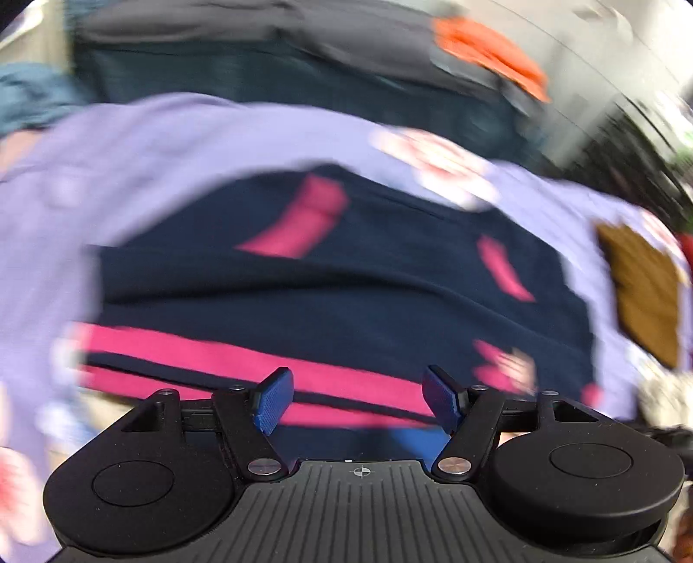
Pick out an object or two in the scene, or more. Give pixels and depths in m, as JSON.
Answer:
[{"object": "navy pink-trimmed cotton shirt", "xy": [346, 277], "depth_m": 0.225}]

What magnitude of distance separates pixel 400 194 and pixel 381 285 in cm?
11.2

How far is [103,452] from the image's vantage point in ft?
0.167

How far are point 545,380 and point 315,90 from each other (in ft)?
2.345

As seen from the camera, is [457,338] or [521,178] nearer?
[457,338]

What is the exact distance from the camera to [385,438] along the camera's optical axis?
0.195m

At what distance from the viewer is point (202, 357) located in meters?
0.170

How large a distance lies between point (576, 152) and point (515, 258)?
1.283m

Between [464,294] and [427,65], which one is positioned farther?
[427,65]

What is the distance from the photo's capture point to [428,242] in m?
0.283

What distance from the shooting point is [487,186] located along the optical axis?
37.1 centimetres

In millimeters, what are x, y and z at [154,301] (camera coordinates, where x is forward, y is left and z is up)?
(174, 129, -5)

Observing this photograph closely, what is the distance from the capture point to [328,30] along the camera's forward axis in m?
0.521

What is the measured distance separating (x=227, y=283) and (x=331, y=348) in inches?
3.09

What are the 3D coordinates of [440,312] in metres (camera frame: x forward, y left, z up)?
(0.241, -0.062, -0.014)

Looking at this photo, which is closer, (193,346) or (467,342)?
(193,346)

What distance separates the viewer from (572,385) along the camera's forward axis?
0.832 ft

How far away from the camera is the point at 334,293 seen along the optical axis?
0.713ft
